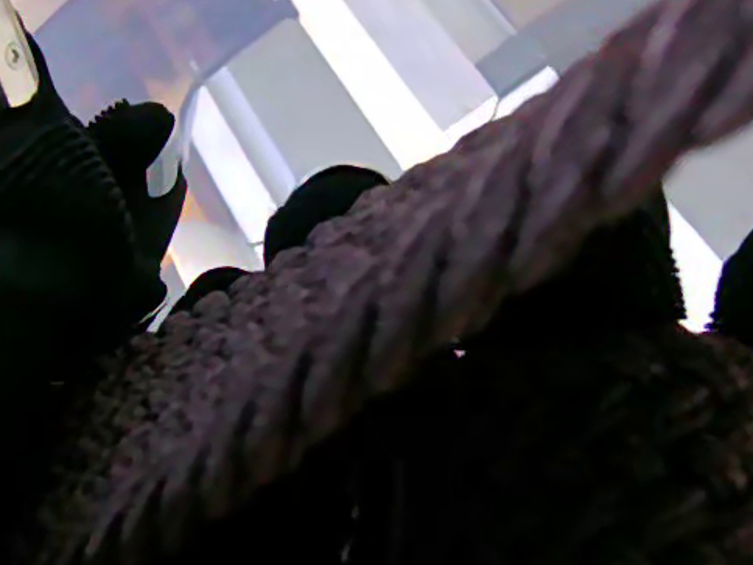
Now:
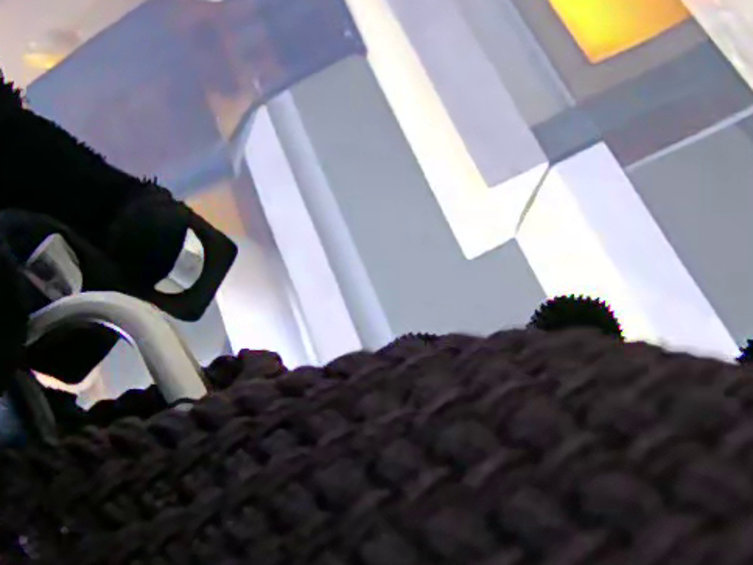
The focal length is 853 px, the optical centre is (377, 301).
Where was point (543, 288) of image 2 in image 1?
hidden
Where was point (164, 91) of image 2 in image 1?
[101, 87]
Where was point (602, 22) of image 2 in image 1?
out of view
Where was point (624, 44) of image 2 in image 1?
out of view
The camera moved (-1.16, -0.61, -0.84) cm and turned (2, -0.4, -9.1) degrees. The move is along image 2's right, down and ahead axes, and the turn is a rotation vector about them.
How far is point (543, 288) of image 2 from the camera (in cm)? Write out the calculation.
Same point in image 1: hidden, so can't triangulate
Depth ≈ 46.5 cm
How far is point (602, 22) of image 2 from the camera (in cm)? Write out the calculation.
Same point in image 1: out of view, so can't triangulate
Depth ≈ 52.1 cm
